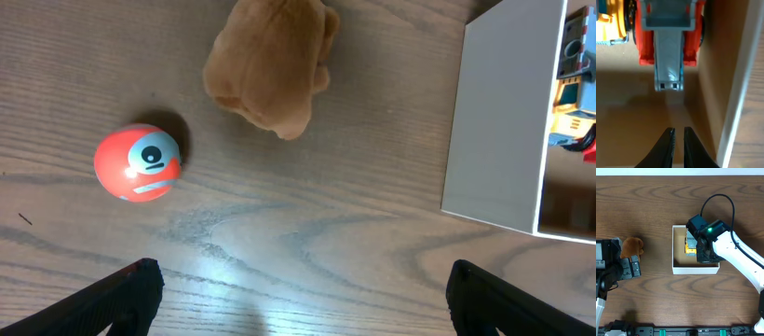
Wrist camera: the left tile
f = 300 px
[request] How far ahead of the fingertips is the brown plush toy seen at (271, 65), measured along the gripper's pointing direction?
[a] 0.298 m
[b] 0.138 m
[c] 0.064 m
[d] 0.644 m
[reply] b
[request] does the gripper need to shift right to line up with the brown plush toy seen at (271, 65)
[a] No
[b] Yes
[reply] a
